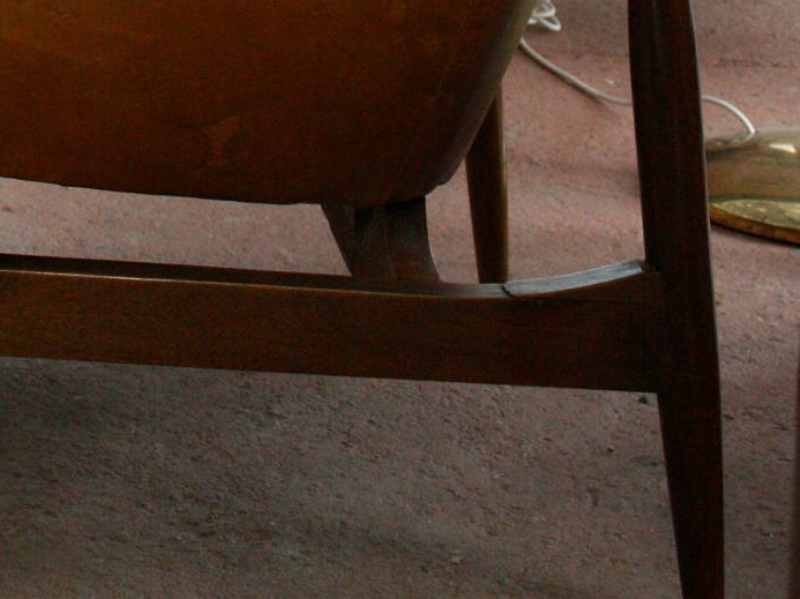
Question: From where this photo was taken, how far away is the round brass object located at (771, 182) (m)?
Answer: 2.459

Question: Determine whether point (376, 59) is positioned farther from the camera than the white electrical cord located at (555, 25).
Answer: nope

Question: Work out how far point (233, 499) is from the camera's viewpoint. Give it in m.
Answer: 2.058

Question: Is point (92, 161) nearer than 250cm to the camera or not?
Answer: yep

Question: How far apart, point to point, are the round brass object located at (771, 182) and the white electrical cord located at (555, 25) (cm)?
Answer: 45.4

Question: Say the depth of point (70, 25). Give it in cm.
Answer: 186.5

